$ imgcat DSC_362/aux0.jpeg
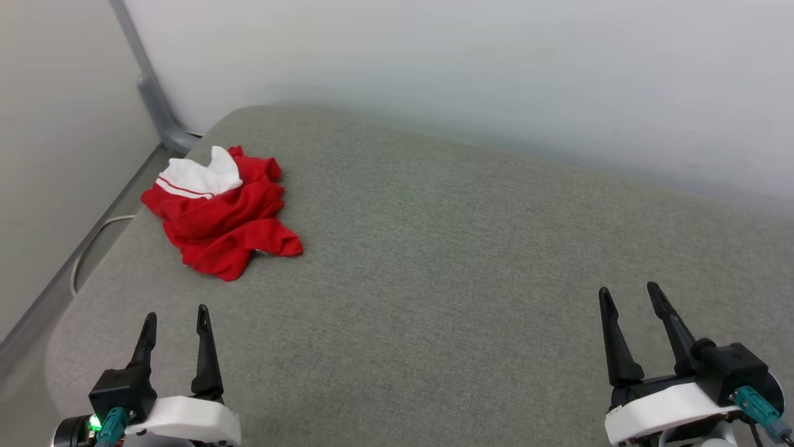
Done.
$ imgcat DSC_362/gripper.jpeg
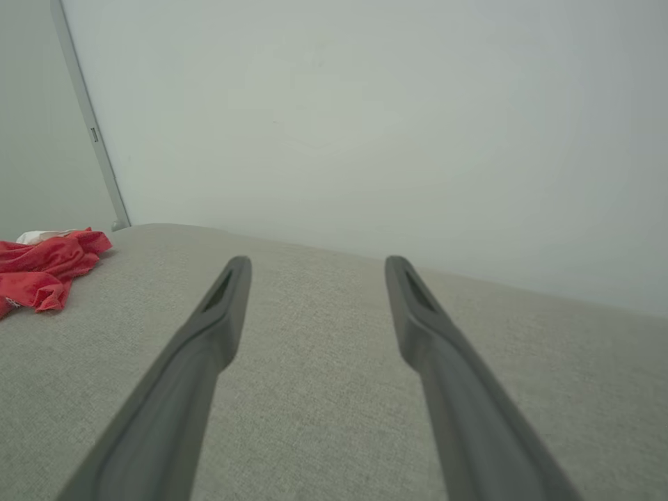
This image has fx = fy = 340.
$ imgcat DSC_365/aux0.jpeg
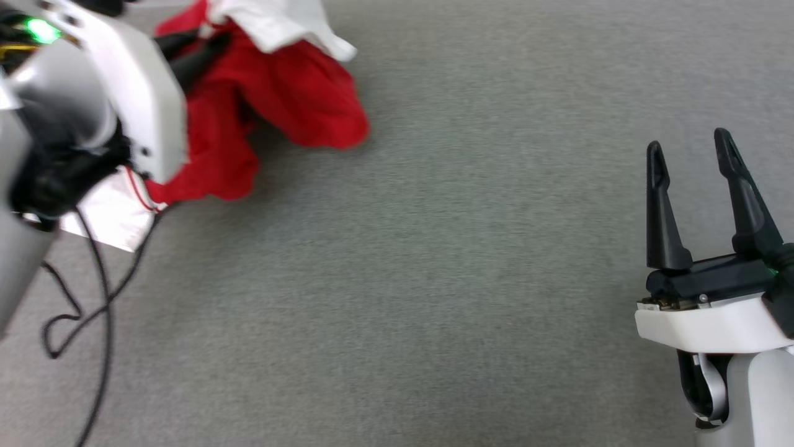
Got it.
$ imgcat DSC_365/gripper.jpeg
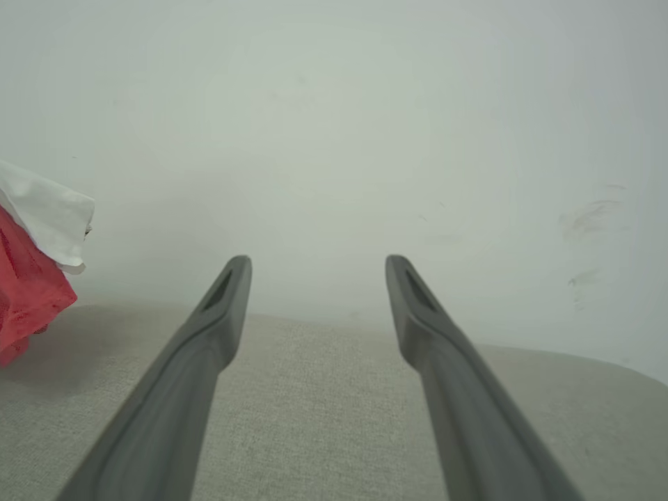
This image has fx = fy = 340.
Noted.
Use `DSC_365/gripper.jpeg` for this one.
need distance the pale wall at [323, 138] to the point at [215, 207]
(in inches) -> 8.4 inches
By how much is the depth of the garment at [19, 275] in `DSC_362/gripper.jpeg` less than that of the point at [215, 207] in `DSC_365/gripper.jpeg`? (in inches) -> 7.6 inches
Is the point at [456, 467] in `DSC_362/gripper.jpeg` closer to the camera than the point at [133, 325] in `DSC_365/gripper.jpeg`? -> yep
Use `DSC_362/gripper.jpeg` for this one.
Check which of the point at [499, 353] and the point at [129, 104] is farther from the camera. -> the point at [129, 104]
